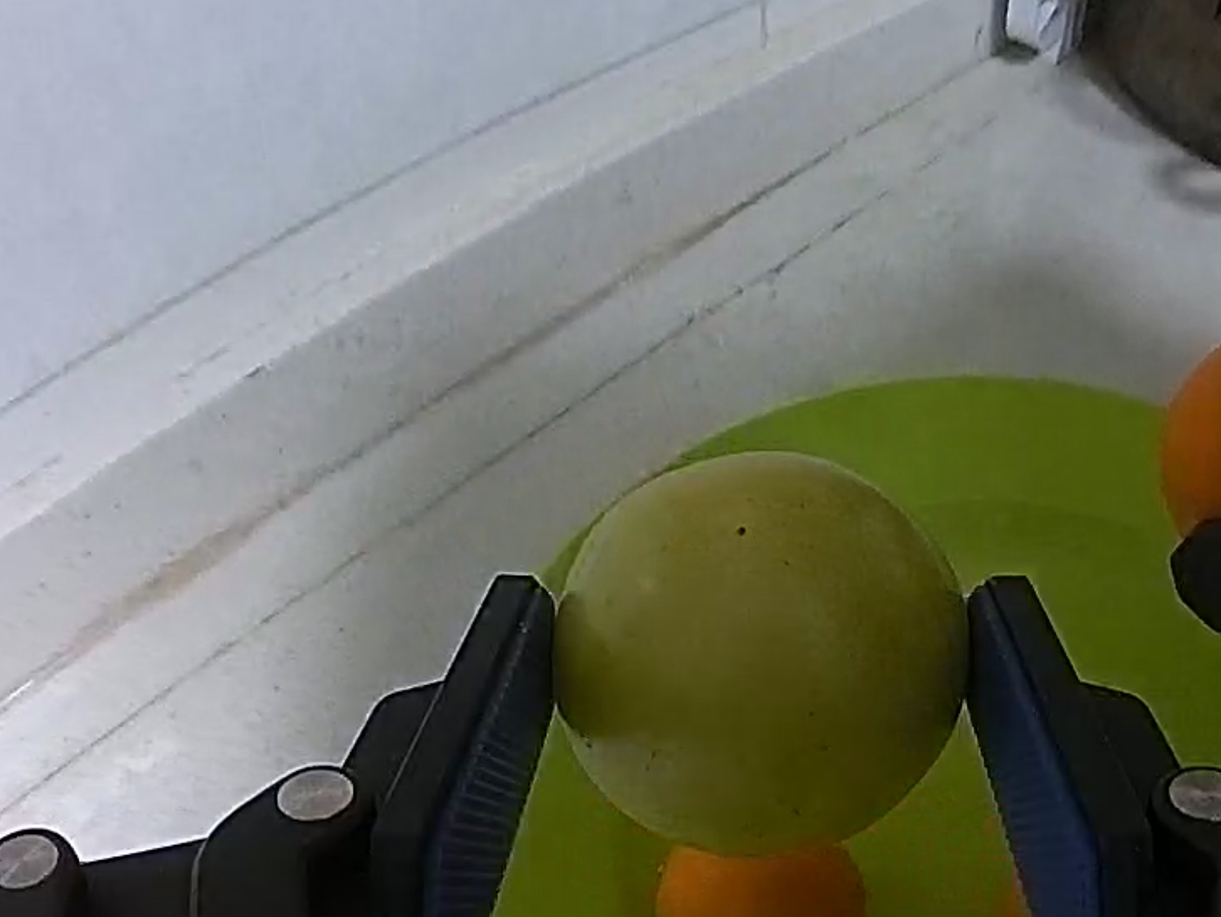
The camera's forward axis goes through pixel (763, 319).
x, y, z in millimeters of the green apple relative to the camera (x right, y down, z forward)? (0, 31, 100)
